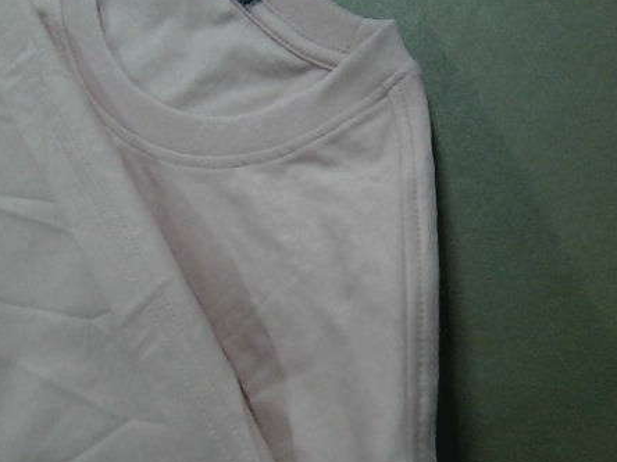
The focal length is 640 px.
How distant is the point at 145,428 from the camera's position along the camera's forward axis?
213mm

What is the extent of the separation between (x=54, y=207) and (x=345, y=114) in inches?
4.67

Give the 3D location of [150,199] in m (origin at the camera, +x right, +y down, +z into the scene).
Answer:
(-0.060, -0.012, 0.244)

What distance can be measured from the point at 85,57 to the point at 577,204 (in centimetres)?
20.1

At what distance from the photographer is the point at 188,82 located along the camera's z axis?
0.252m

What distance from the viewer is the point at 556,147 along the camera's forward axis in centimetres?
21.3

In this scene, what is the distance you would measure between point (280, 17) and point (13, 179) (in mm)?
125

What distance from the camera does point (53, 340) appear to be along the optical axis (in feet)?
0.778

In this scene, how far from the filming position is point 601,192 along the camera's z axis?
0.205 metres

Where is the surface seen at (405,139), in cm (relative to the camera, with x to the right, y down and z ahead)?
(3.2, -3.1, 21.6)

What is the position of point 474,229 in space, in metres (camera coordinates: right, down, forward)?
(0.055, 0.000, 0.213)

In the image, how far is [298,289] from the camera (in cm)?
21.3

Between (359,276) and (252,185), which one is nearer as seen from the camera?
(359,276)

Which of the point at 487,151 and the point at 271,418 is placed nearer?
the point at 271,418

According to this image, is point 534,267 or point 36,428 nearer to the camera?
point 534,267

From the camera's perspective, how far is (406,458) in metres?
0.168

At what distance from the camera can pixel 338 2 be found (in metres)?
0.248

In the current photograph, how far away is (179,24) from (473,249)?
5.77 inches

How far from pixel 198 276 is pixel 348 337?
63 millimetres

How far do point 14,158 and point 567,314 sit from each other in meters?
0.218

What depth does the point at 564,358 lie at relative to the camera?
0.196 meters
